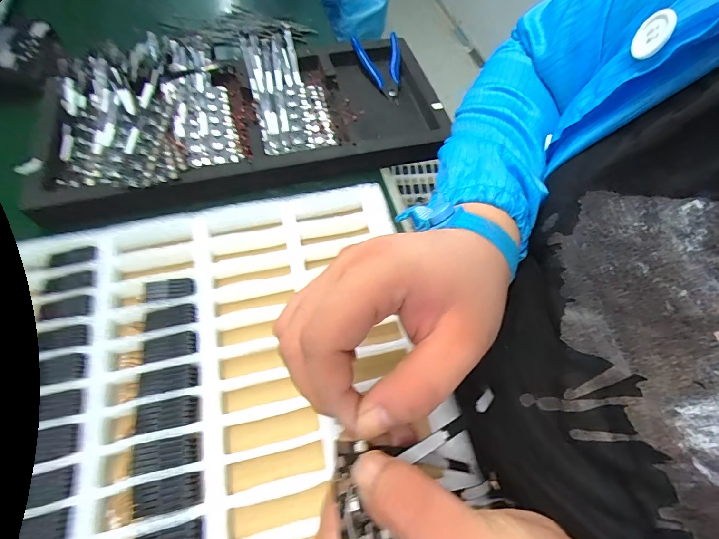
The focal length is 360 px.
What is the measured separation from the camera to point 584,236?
20.0cm

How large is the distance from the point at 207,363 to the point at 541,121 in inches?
12.10

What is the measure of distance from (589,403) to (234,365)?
0.244 m

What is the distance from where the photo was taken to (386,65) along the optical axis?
21.58 inches

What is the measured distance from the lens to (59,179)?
0.390m

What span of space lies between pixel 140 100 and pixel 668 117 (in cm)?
50.7

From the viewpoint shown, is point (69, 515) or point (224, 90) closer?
point (69, 515)

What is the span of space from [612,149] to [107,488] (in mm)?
365

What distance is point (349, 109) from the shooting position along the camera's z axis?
48.6 cm

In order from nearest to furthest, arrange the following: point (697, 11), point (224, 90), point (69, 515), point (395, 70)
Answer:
point (697, 11) < point (69, 515) < point (224, 90) < point (395, 70)

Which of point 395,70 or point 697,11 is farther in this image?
point 395,70

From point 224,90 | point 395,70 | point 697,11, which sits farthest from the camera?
point 395,70

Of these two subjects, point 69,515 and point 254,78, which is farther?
point 254,78

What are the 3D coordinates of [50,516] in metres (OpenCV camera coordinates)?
(-0.190, 0.152, 0.223)

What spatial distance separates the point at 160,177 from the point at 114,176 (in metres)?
0.053

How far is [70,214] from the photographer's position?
37.8 centimetres

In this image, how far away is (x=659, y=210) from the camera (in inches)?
6.65

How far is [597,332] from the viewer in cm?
19.9

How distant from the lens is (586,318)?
0.203 metres

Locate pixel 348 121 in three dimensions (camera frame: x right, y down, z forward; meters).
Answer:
(-0.013, -0.184, 0.450)

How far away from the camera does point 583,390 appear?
0.203 meters

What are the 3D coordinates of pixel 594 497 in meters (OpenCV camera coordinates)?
(0.129, 0.125, 0.199)
